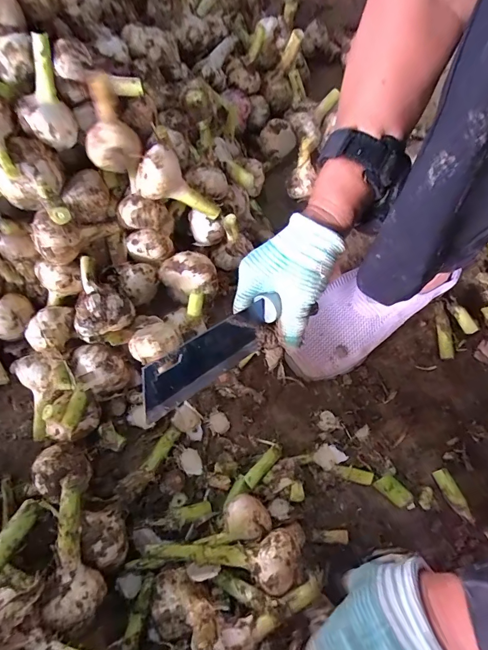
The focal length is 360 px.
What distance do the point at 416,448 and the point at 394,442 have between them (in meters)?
0.025

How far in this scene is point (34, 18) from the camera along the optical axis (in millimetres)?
377

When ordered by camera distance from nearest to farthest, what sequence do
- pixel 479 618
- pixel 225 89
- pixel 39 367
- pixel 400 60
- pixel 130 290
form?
1. pixel 479 618
2. pixel 400 60
3. pixel 39 367
4. pixel 130 290
5. pixel 225 89

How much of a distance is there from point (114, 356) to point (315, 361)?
0.700 feet

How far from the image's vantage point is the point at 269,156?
1.713ft

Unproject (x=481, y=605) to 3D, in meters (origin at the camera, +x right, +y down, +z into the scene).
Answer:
(0.143, 0.169, 0.209)

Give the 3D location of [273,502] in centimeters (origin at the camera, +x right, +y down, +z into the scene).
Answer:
(3.0, 18.0, 35.6)

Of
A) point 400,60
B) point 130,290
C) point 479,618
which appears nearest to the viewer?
point 479,618

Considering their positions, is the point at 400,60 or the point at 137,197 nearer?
the point at 400,60

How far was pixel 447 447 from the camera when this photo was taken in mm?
395

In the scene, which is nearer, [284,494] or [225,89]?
[284,494]

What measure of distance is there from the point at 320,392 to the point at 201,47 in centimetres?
49.2

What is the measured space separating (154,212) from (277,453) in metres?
0.279

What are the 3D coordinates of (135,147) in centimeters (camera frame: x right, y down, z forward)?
(-10.3, -16.6, 35.6)

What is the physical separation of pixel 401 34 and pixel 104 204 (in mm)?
286

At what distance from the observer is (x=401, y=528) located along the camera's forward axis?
357mm

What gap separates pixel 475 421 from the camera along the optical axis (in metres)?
0.406

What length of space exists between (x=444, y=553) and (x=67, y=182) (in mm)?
531

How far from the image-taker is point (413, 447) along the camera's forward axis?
1.303 feet

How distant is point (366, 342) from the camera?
0.396 m

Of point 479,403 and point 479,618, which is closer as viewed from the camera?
point 479,618

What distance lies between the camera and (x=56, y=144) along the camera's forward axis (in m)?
0.352

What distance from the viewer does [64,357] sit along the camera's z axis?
1.177 ft
